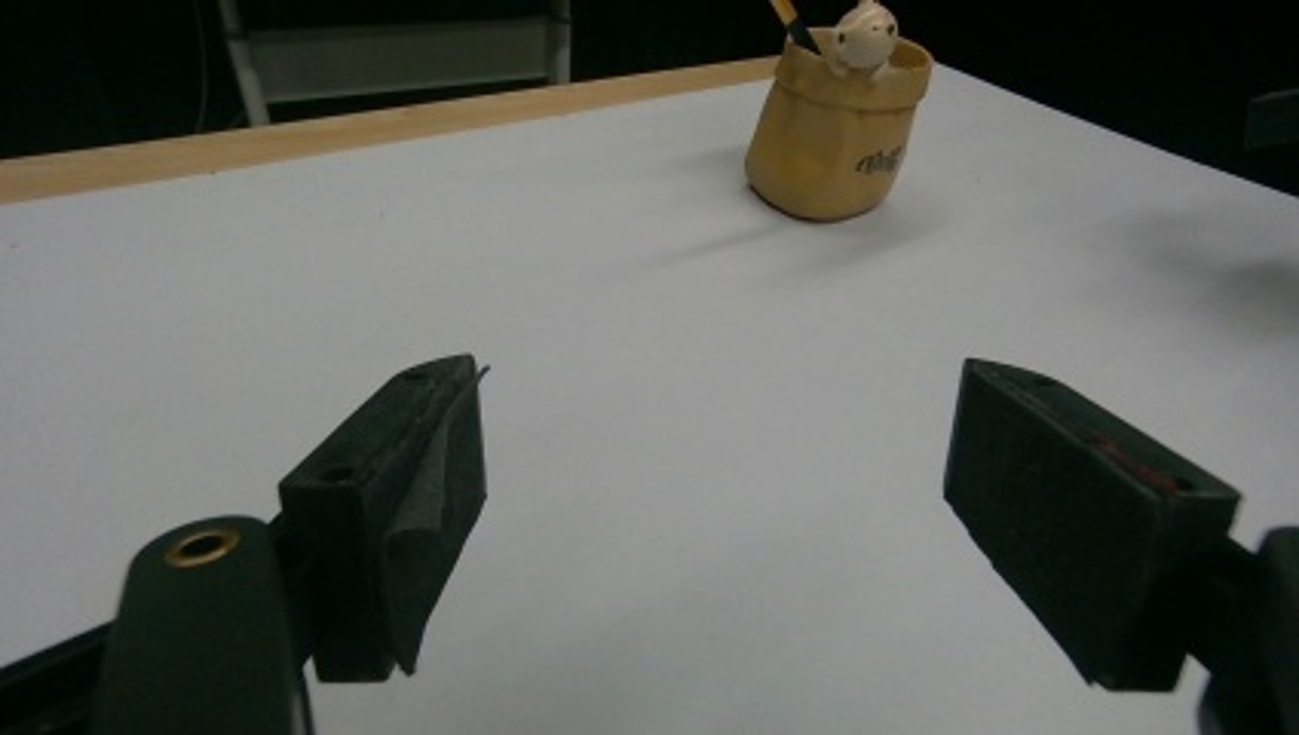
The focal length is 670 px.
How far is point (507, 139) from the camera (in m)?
0.394
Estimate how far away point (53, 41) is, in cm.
119.7
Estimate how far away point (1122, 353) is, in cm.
29.3
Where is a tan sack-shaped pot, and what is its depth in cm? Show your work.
Position in the image: (828, 148)
Edges: (768, 100), (904, 146)
Apparent span = √((904 − 768)² + (146 − 100)²) = 144 px
Physical span ≈ 7.4 cm
Depth = focal length × physical span / apparent span = 670 × 7.4 / 144 = 34.4 cm
